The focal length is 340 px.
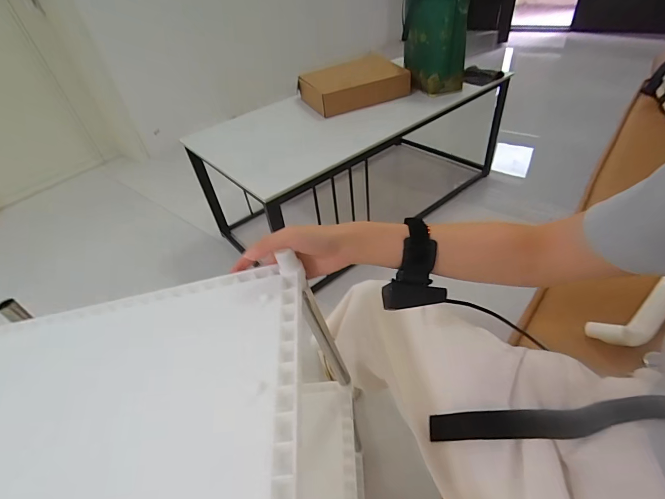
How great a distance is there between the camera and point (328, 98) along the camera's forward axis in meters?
1.19

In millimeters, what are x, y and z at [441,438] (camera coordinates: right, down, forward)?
(136, 235, 424)

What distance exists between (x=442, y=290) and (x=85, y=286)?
4.800 feet

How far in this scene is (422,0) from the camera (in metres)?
1.25

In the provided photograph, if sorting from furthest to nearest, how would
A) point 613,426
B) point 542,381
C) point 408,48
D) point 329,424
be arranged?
point 408,48 → point 329,424 → point 542,381 → point 613,426

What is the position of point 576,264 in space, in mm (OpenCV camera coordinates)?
(240, 15, 334)

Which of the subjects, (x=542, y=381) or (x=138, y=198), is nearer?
(x=542, y=381)

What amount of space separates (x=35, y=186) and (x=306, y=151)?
69.66 inches

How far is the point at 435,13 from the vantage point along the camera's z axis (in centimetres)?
121.3

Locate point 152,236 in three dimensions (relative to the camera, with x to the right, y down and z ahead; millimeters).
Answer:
(-787, -59, 1490)

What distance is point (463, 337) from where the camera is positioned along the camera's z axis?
1.603ft

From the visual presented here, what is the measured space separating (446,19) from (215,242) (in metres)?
1.28

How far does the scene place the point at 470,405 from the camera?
0.43 m

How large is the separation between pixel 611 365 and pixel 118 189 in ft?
6.59

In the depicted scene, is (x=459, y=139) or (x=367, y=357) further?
(x=459, y=139)

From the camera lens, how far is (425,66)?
4.186 ft

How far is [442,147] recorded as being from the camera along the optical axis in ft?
6.46

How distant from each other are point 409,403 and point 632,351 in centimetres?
39.1

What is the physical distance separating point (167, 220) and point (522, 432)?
5.109 feet

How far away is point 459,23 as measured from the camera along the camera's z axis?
3.879 ft

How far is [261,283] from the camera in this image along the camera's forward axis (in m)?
0.38

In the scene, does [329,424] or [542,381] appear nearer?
[542,381]

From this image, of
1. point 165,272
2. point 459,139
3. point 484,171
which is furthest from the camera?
point 459,139
